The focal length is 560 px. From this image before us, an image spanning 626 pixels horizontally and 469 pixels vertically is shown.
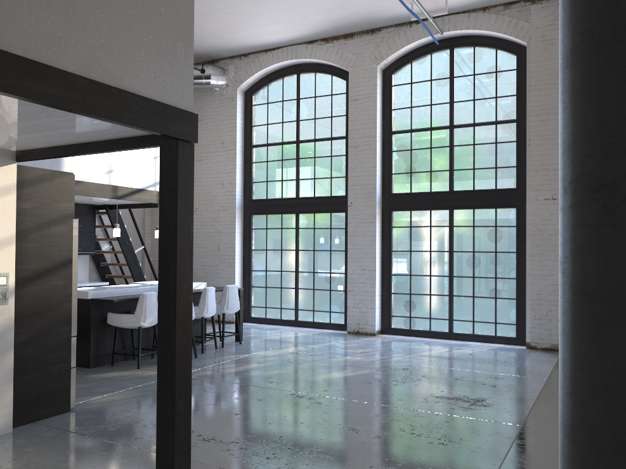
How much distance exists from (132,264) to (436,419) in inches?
289

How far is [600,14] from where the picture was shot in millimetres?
1484

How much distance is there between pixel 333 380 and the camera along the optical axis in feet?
21.1

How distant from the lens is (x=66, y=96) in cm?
285

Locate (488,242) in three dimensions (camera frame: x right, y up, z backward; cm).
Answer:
(289, -13, -927)

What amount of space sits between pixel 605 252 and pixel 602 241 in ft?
0.10

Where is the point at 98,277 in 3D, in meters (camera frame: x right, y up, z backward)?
(-4.26, -0.86, -11.13)

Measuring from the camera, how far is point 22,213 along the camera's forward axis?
15.4 feet

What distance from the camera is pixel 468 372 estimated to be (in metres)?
6.89

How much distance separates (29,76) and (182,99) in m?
1.11

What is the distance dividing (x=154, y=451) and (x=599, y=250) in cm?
362

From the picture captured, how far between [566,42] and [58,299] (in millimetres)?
4666

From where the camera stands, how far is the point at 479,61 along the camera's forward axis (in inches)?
371

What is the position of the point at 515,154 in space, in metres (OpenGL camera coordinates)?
(3.27, 1.28, -9.10)

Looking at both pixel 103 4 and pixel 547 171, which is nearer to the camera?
pixel 103 4

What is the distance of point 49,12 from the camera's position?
9.15 feet

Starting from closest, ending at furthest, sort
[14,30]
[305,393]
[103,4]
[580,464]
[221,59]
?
[580,464], [14,30], [103,4], [305,393], [221,59]

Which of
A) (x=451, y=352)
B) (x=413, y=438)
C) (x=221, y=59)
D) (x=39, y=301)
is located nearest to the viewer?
(x=413, y=438)

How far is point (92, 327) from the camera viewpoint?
6.97 m

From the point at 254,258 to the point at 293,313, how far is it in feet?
4.69

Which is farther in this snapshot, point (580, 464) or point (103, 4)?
point (103, 4)

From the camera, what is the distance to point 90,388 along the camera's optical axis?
594cm

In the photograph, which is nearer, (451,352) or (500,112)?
(451,352)
